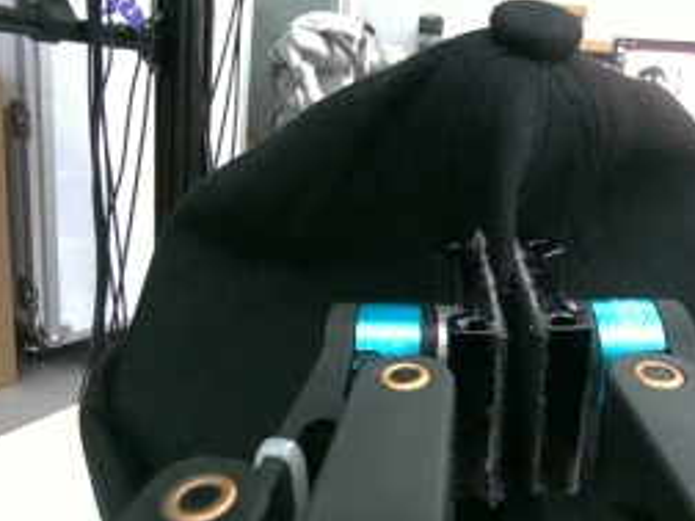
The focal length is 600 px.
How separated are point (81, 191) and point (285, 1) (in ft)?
4.854

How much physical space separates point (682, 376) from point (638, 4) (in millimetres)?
2838

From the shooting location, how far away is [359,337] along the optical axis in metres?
0.087

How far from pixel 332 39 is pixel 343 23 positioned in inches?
4.58

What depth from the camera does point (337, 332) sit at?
0.288ft

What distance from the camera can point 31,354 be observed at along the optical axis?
2097 millimetres

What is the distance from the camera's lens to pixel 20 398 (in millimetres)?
1917

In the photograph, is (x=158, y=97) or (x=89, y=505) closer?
(x=89, y=505)

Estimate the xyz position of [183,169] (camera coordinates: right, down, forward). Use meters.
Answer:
(-0.319, -0.181, 1.240)

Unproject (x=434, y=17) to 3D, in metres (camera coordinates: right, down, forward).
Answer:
(0.433, -1.203, 2.928)

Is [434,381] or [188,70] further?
[188,70]

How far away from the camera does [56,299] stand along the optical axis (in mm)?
1974

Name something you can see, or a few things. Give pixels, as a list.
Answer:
- cap (508, 177)

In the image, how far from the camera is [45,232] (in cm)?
190.1

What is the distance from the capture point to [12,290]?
1.929m

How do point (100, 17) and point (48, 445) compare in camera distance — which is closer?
point (48, 445)

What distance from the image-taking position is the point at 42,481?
1.610 ft

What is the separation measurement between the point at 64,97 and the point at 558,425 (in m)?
2.008
